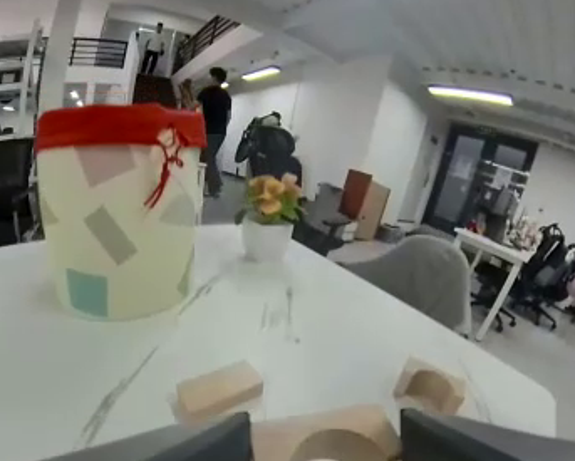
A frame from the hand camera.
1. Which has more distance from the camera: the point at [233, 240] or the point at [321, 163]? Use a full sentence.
Of the point at [321, 163] and the point at [233, 240], the more distant from the viewpoint is the point at [321, 163].
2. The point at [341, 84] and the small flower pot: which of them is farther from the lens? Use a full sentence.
Of the point at [341, 84] and the small flower pot, the one sitting further away is the point at [341, 84].
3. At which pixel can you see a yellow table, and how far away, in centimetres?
I can't answer that: there isn't a yellow table in the photo.
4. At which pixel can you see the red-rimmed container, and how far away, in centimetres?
[113, 212], 21.1 cm
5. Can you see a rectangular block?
Yep.
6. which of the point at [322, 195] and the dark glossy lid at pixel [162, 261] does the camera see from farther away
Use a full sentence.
This image doesn't seem to have a dark glossy lid in it.
